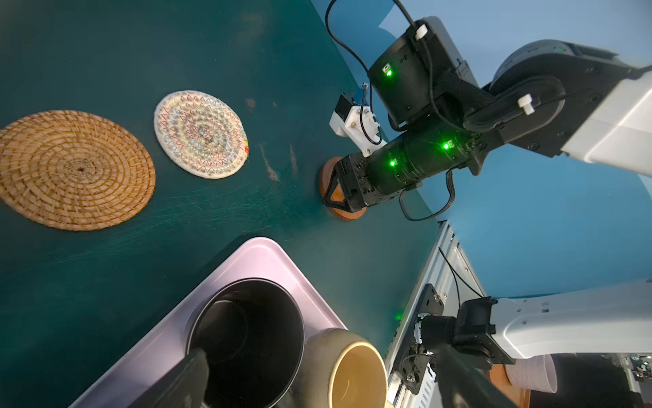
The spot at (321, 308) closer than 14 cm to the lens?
no

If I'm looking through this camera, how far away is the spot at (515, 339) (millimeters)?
306 mm

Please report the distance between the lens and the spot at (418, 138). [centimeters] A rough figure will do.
23 cm

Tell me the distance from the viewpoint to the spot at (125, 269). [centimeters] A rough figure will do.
21 cm

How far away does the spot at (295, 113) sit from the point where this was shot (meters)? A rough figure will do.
0.37 m

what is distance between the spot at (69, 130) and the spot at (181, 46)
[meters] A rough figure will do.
0.16 m

